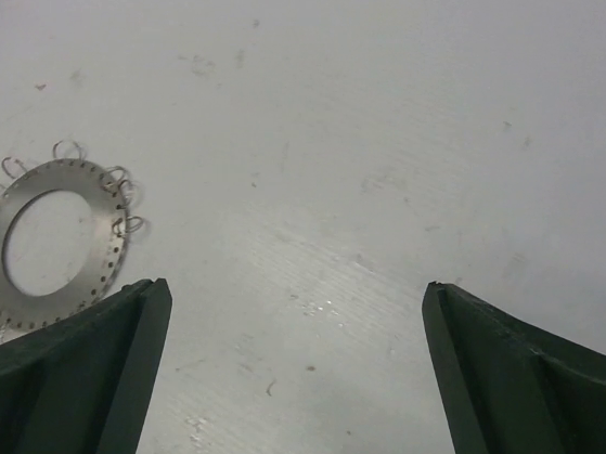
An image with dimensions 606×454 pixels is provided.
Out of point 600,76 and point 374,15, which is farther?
point 374,15

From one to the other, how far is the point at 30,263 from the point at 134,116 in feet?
0.465

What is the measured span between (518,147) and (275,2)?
0.726ft

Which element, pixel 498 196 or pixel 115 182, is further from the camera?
pixel 115 182

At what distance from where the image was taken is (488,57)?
12.45 inches

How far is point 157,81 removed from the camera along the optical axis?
38.5 cm

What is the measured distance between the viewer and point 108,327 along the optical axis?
104 mm

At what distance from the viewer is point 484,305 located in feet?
0.384

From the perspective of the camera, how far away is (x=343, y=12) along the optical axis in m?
0.358

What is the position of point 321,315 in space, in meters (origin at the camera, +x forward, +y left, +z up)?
(0.294, -0.012, -0.056)

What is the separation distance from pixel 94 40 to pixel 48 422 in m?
0.419

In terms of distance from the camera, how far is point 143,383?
12.7 centimetres

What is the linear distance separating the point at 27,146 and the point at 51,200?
63 millimetres

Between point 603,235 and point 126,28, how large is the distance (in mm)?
401

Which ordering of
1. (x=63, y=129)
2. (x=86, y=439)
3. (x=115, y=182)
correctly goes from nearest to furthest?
(x=86, y=439), (x=115, y=182), (x=63, y=129)

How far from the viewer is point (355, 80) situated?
0.337m

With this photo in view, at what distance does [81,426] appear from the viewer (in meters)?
0.091

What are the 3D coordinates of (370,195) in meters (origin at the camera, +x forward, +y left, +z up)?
(0.309, -0.044, 0.021)

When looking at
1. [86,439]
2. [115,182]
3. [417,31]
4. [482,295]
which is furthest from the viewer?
[115,182]

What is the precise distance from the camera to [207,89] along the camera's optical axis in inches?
14.55

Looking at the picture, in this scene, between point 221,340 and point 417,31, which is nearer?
point 221,340

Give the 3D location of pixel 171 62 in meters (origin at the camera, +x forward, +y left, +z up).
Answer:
(0.388, 0.108, 0.135)

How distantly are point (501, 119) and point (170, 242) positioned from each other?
0.239 metres
